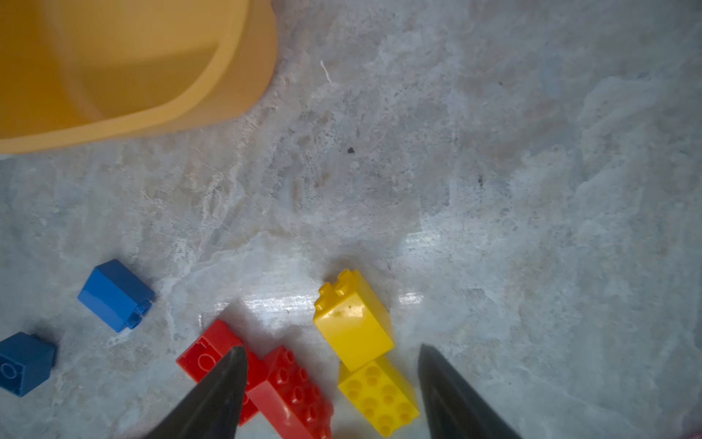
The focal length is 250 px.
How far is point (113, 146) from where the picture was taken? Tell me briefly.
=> 16.9 centimetres.
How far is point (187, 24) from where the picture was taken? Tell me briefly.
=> 14.2 centimetres.
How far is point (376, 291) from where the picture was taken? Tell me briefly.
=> 16.9 centimetres.
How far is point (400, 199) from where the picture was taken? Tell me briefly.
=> 15.4 centimetres.
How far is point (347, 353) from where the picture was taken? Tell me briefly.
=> 14.7 centimetres.
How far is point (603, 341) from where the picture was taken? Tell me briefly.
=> 15.7 centimetres.
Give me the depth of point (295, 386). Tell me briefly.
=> Around 16.8 centimetres.
